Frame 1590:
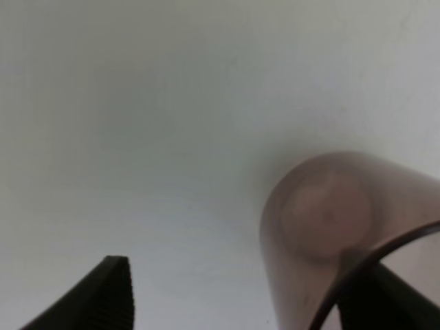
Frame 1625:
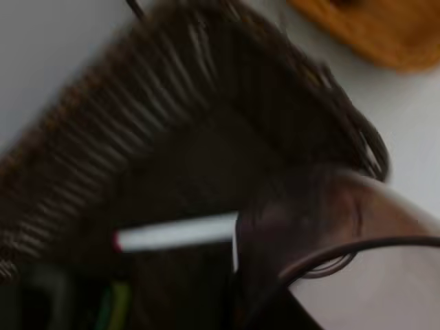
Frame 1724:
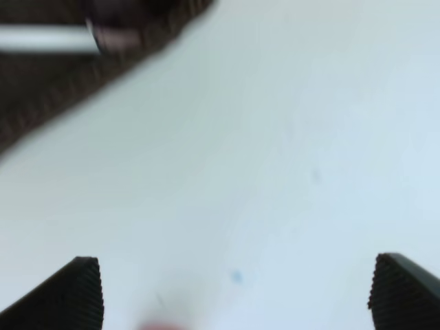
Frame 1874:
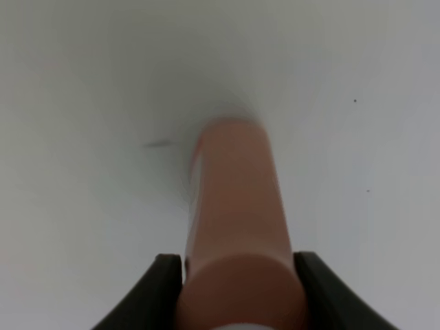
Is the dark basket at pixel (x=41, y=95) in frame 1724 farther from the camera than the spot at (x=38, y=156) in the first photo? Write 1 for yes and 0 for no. 1
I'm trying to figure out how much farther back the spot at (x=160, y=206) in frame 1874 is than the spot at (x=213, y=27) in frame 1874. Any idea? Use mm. Around 39 mm.
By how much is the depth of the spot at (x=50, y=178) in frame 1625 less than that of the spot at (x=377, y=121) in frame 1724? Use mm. 55 mm.
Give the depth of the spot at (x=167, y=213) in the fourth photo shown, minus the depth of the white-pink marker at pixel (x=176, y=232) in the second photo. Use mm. -154 mm.
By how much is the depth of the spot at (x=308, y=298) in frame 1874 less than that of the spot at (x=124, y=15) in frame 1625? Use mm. 296 mm.
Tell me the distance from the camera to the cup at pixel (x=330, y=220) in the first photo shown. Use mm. Around 163 mm.
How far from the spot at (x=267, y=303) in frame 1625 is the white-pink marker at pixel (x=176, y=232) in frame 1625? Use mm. Around 262 mm.
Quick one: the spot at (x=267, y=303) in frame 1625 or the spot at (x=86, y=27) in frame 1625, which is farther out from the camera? The spot at (x=86, y=27) in frame 1625.
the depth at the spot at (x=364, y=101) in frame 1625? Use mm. Around 335 mm.
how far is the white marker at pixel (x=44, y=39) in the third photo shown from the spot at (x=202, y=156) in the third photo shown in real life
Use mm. Around 167 mm.
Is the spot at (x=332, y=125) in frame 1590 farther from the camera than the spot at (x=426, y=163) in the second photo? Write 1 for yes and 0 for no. 0
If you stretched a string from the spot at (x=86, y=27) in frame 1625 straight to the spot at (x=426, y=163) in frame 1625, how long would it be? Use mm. Around 324 mm.
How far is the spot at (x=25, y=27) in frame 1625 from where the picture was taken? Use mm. Around 416 mm.
